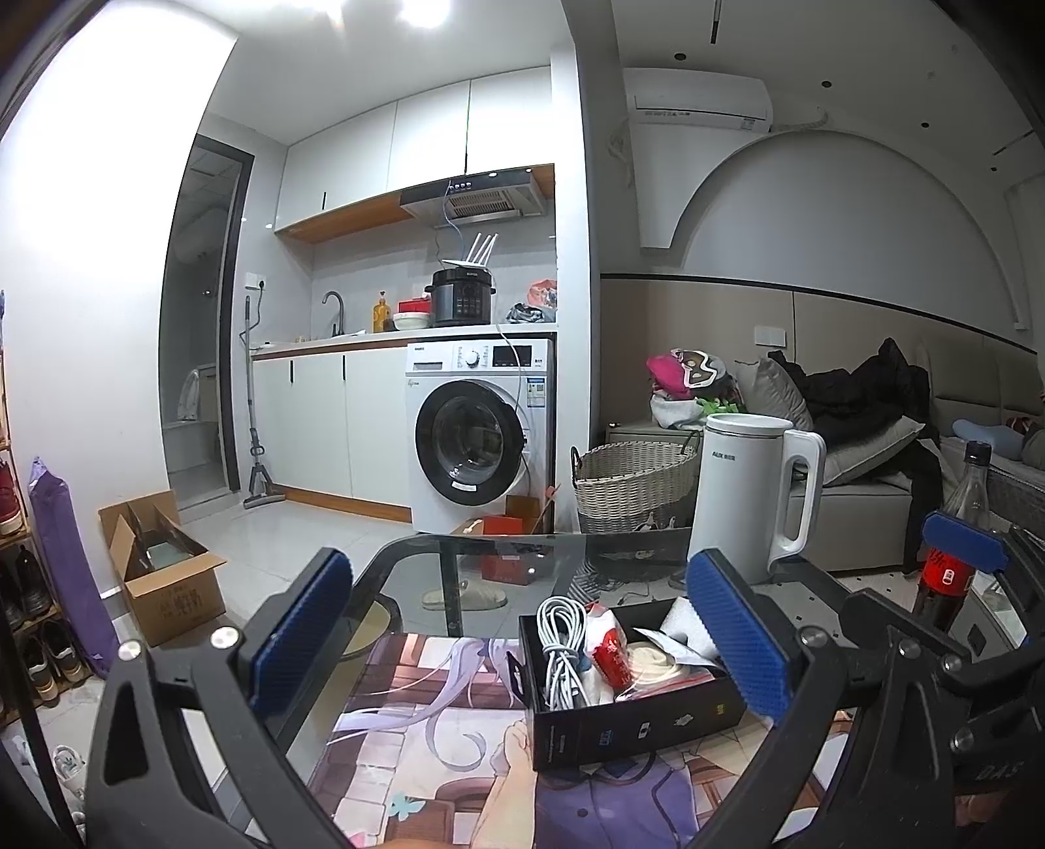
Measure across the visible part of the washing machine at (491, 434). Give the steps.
True size ≈ 58.0 cm
Edges: (409, 437), (552, 433)
Apparent size = √((552 - 409)² + (437 - 433)²) = 143 px
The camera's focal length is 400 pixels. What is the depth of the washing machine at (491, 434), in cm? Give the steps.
Depth = focal length · true size / apparent size = 400 · 58.0 / 143 = 162.2 cm
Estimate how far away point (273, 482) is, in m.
2.066
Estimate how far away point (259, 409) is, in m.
2.011
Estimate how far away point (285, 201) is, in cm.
192.7
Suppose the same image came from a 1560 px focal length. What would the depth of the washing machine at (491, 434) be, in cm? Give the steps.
Depth = focal length · true size / apparent size = 1560 · 58.0 / 143 = 632.7 cm
